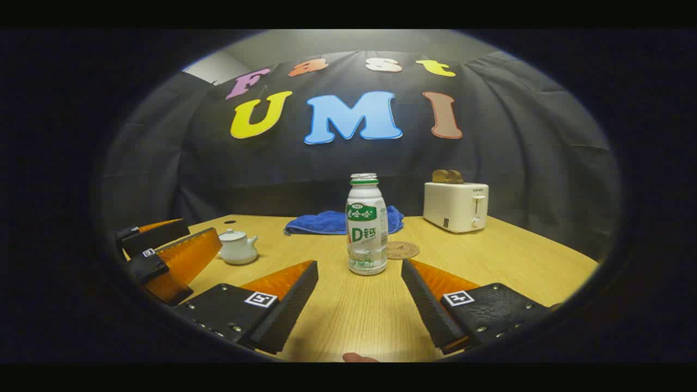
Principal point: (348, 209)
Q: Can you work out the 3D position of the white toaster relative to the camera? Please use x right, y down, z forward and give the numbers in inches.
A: (11.5, -0.8, 14.8)
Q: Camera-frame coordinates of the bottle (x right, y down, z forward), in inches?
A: (1.0, 0.0, 9.0)
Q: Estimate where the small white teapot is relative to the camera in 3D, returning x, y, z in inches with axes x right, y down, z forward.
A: (-8.5, 3.7, 9.9)
